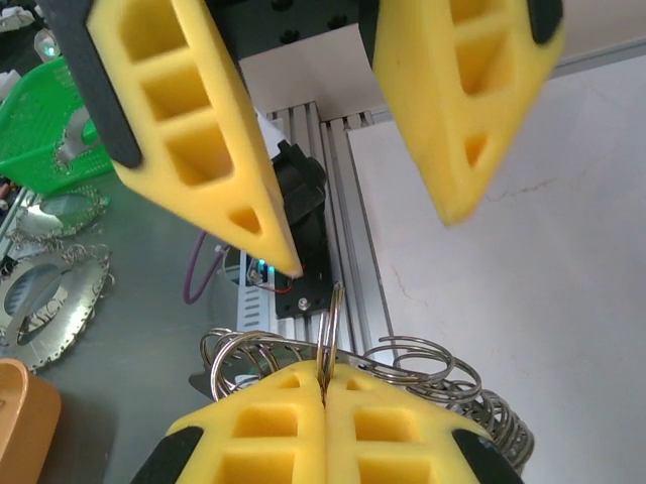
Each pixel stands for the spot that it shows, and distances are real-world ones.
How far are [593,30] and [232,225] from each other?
81.2cm

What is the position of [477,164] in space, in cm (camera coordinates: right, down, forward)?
(3.0, -1.5, 7.6)

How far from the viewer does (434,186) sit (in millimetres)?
90

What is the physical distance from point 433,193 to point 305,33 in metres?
0.07

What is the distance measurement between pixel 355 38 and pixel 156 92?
62.1 centimetres

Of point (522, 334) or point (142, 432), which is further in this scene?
point (142, 432)

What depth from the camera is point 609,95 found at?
21.15 inches

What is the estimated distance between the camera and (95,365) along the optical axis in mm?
472

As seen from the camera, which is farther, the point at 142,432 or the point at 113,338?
the point at 113,338

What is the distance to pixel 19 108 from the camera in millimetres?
799

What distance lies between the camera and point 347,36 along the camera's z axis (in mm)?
611

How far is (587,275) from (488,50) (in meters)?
0.41

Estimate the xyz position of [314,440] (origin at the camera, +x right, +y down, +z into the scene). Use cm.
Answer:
(-0.1, 3.0, 6.0)

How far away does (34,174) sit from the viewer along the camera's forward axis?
2.189ft

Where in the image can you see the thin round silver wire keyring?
(331, 320)

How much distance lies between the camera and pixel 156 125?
0.07 meters

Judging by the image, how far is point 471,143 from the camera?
76 millimetres

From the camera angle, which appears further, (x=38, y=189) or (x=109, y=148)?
(x=38, y=189)
